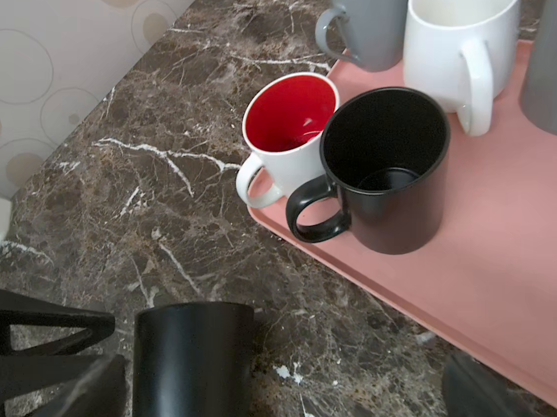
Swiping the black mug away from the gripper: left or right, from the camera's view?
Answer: Right.
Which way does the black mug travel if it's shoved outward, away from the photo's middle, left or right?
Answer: Right.
